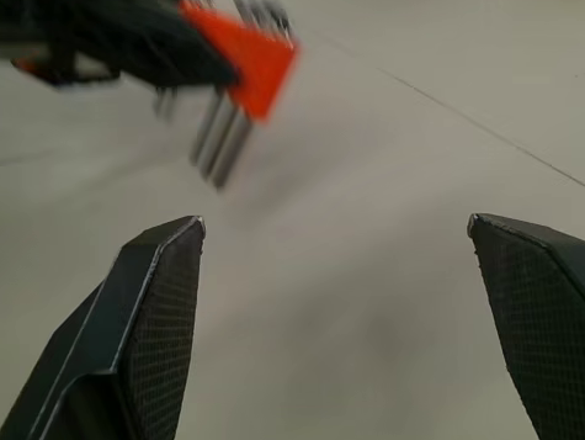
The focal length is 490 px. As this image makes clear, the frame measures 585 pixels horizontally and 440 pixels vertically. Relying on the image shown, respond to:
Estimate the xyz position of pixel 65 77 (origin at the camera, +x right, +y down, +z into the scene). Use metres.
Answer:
(-0.107, -0.067, 0.222)

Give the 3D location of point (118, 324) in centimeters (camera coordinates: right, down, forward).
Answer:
(-2.2, 1.4, 6.2)

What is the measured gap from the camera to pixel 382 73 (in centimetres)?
39.7

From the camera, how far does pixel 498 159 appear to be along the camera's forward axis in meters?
0.327

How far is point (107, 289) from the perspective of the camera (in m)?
0.068

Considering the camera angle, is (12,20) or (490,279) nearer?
(490,279)

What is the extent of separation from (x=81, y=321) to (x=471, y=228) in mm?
80

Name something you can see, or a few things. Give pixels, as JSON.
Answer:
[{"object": "holder", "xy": [253, 64]}]

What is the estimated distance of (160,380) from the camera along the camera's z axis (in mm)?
70

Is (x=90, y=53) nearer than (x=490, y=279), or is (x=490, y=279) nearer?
(x=490, y=279)

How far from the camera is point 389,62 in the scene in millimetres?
412

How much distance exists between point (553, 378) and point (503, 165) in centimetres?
27.5

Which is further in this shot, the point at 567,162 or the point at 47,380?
the point at 567,162

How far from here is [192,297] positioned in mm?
90

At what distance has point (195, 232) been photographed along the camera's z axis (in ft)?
0.306

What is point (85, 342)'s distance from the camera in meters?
0.061

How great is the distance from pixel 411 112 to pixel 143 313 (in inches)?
12.92

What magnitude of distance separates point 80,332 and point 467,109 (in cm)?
35.7
